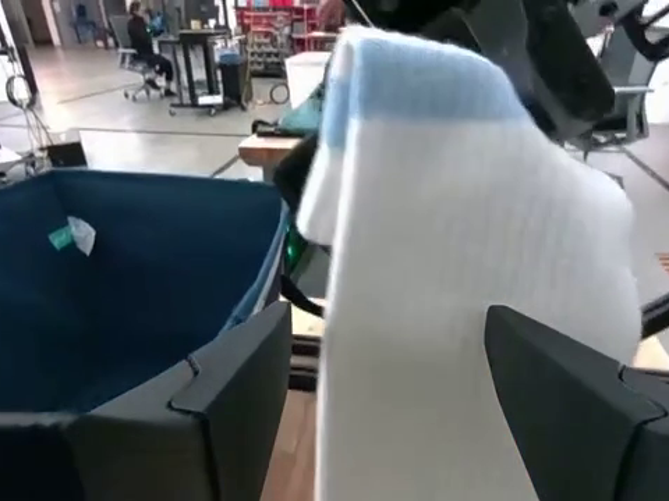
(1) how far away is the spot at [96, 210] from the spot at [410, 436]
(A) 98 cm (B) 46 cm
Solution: (B)
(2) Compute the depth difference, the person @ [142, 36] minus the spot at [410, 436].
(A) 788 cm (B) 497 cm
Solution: (B)
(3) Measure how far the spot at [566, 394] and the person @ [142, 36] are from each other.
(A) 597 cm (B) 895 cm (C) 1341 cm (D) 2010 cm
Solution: (A)
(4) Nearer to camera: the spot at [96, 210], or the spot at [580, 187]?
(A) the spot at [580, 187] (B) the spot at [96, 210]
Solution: (A)
